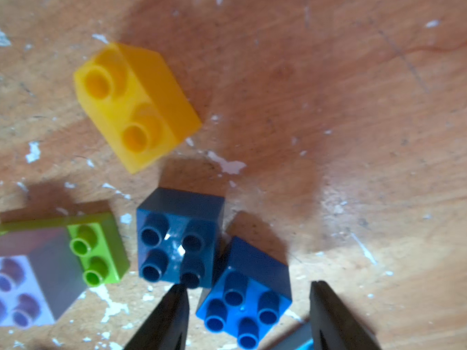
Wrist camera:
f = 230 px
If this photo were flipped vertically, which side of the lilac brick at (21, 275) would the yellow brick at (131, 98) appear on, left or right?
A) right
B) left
A
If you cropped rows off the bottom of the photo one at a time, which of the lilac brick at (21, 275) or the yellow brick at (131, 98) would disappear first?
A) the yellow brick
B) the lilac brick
B
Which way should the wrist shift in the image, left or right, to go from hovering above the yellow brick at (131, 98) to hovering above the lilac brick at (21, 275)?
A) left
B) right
A
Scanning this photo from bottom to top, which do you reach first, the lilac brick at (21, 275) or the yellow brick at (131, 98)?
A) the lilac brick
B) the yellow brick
A
